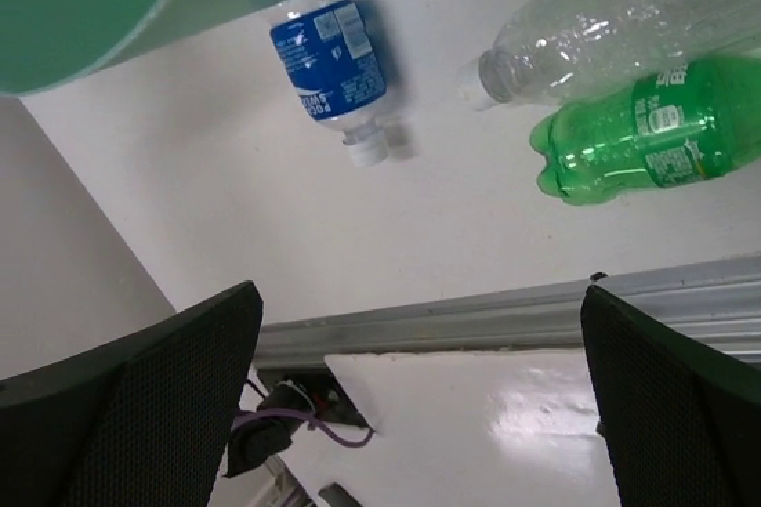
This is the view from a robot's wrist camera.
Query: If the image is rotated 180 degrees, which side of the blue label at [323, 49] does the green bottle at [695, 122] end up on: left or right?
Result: left
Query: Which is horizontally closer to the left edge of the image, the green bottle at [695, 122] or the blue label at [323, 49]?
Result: the blue label
